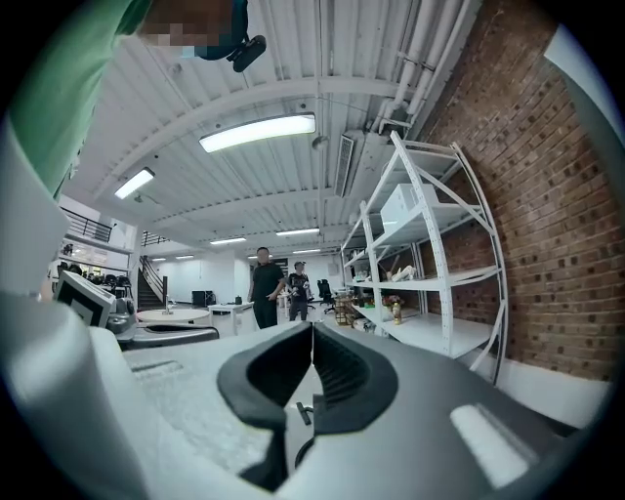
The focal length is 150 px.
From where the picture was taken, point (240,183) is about 2.398 m away.
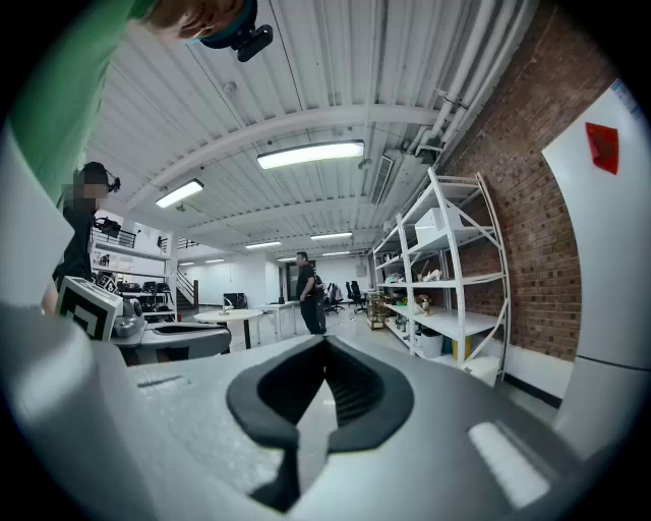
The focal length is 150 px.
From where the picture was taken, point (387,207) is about 3.670 m away.
